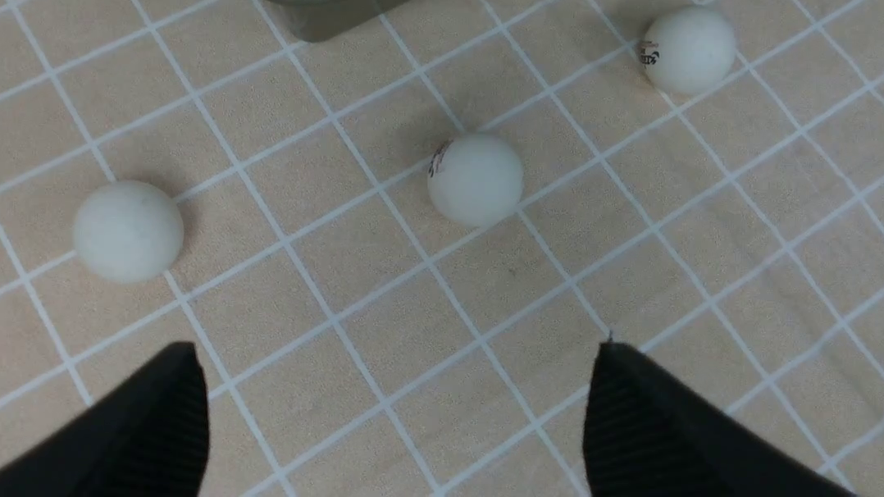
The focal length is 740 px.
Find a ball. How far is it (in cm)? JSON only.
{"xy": [129, 221], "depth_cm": 27.1}
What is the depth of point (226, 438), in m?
0.284
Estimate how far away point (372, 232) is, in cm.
31.7
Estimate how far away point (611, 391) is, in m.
0.109
